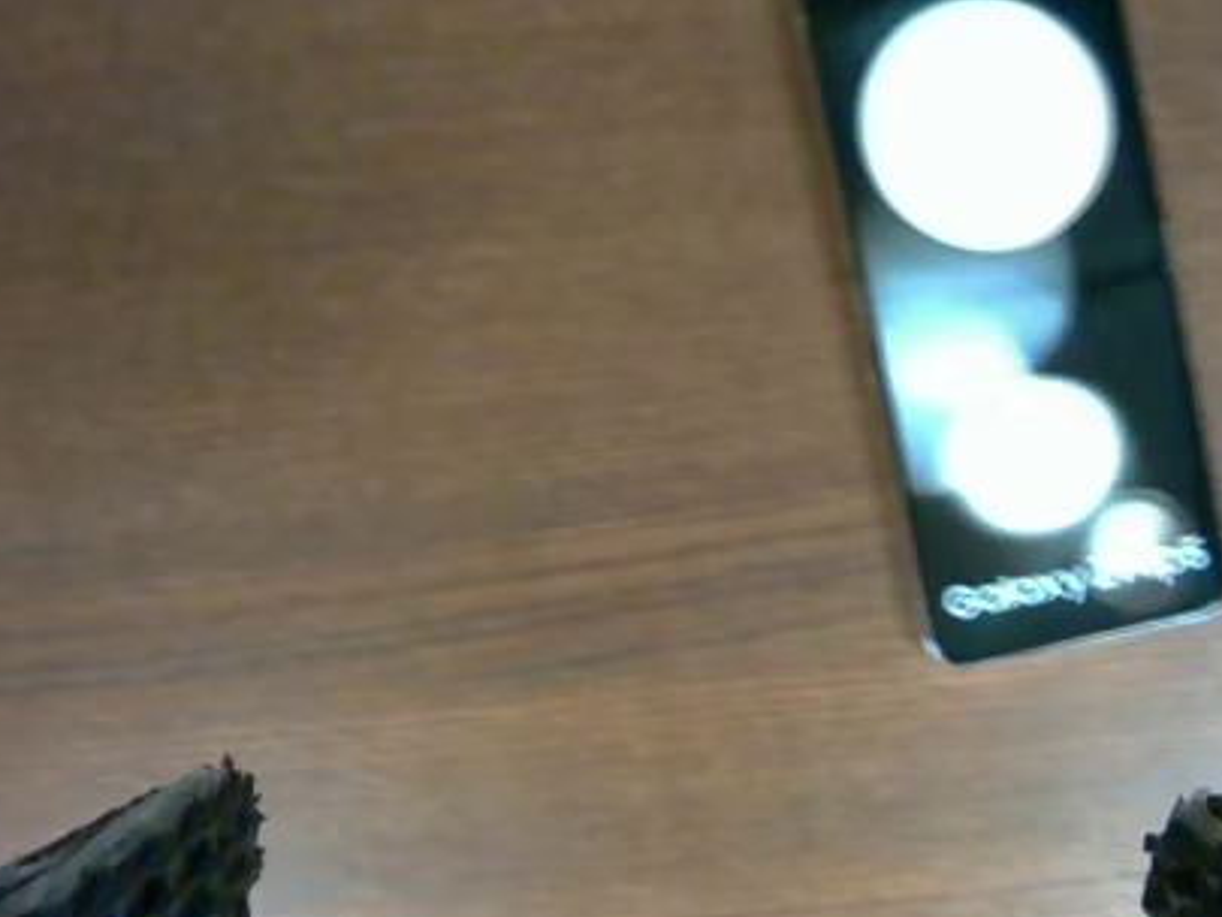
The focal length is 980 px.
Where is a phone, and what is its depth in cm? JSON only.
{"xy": [970, 37], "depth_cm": 21.8}
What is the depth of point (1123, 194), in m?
0.22
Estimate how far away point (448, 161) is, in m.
0.22
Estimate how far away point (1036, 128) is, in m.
0.22
